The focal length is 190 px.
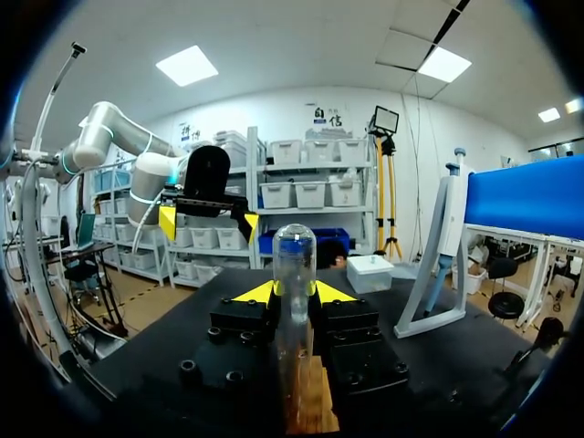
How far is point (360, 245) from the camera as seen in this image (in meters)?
1.895

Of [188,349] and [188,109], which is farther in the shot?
[188,109]

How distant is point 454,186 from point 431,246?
106 millimetres

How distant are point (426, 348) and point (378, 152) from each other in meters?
1.637

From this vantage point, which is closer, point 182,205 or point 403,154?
point 182,205

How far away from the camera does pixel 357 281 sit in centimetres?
45.2

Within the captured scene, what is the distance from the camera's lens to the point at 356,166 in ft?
5.580

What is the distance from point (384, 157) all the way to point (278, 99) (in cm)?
158.6

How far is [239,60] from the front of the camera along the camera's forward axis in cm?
160.1

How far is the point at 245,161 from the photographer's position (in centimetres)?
209.2

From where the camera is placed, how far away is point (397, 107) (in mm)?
2159

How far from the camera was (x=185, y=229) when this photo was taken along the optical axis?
1.933 metres

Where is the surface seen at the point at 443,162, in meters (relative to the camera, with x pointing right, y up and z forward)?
(2.146, 0.735, 2.136)

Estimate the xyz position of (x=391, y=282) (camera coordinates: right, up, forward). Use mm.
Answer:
(251, -183, 442)

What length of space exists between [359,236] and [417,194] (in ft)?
3.245

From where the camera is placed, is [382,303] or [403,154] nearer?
[382,303]

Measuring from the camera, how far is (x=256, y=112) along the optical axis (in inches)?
91.38
